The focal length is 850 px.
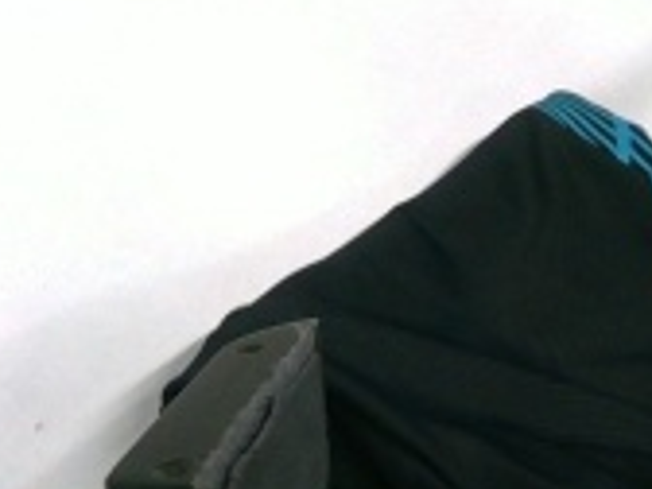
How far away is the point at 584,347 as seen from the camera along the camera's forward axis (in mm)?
214

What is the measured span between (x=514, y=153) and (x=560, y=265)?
0.044m

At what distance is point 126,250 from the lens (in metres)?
0.219

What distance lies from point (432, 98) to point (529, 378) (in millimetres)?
139

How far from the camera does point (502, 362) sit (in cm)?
19.9

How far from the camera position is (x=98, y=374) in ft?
0.630

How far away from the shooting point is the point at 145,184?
0.237 meters

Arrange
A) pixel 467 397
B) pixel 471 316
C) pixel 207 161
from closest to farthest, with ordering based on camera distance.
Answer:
pixel 467 397, pixel 471 316, pixel 207 161

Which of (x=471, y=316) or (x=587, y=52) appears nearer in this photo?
(x=471, y=316)

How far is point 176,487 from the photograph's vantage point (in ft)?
0.221

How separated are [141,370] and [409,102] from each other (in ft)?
0.478

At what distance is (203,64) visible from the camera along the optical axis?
281mm

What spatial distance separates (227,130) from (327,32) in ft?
0.242

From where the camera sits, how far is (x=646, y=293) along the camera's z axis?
9.03 inches

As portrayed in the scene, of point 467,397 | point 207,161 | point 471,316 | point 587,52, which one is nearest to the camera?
point 467,397

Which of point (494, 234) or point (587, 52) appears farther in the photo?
point (587, 52)

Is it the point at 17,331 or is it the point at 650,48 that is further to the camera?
the point at 650,48

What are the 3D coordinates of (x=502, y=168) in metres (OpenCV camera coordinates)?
(0.054, -0.023, 0.255)

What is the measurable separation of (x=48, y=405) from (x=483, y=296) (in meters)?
0.105

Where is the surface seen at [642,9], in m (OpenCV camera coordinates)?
(0.159, -0.120, 0.414)

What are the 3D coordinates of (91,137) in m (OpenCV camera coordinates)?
(-0.059, -0.027, 0.244)

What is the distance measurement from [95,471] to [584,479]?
9.8 centimetres

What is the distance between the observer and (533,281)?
0.747 ft
